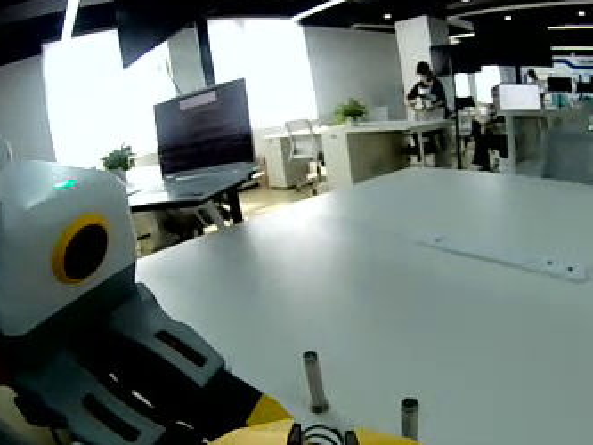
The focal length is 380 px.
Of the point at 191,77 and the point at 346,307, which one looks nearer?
the point at 346,307

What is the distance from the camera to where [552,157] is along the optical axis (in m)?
0.942

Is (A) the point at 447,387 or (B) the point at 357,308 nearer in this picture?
(A) the point at 447,387

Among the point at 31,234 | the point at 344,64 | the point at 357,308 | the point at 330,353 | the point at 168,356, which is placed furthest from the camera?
the point at 344,64

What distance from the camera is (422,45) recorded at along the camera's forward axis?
4597 mm

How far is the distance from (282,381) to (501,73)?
212.14 inches

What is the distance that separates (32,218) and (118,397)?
2.98 inches

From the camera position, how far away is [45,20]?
309.1 cm

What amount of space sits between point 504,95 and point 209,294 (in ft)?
9.251

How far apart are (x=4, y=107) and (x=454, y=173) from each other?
4361 millimetres

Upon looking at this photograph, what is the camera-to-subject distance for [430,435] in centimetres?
24.2

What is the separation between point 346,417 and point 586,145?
40.87 inches

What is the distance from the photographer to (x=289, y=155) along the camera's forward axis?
14.963 ft

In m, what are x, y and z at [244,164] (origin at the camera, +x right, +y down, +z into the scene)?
(-0.136, -0.152, 0.981)

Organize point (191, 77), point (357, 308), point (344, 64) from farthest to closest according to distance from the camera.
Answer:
point (344, 64) > point (191, 77) > point (357, 308)

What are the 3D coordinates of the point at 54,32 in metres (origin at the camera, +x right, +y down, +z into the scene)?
(-2.692, -2.143, 3.176)

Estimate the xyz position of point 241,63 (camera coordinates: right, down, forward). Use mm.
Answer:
(-718, -2057, 4533)

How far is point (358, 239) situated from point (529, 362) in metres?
0.415

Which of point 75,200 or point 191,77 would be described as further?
point 191,77

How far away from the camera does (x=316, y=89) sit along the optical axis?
5083mm

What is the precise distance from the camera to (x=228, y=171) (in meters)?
1.002

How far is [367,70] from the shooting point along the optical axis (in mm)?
5425

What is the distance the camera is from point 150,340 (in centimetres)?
15.2
